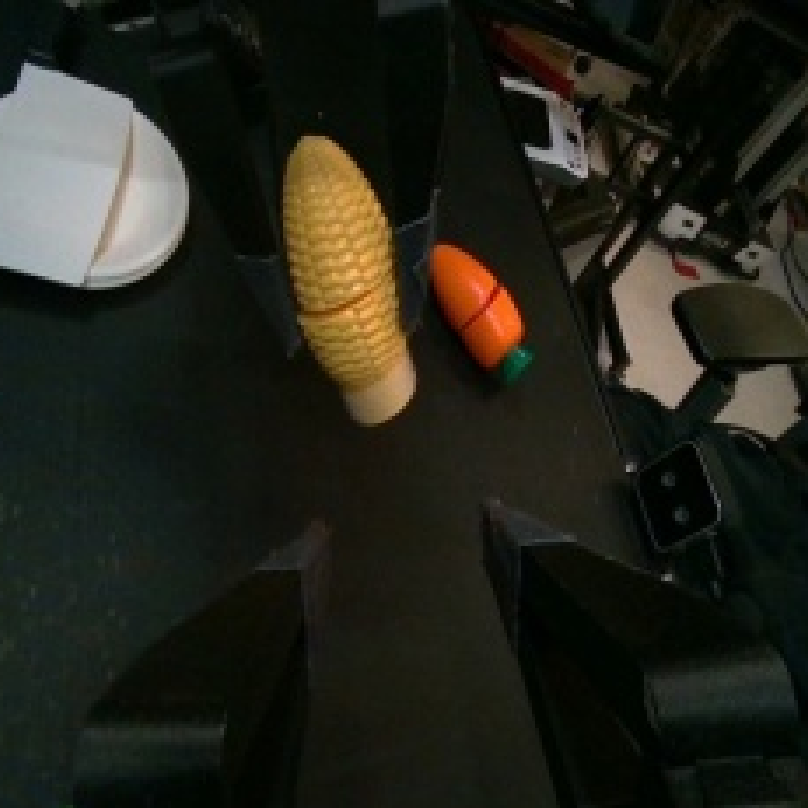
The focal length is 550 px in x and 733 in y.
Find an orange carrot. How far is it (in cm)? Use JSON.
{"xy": [473, 306], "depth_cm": 33.6}
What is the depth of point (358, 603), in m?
0.263
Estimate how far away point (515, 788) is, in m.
0.262
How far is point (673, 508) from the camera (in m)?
0.348
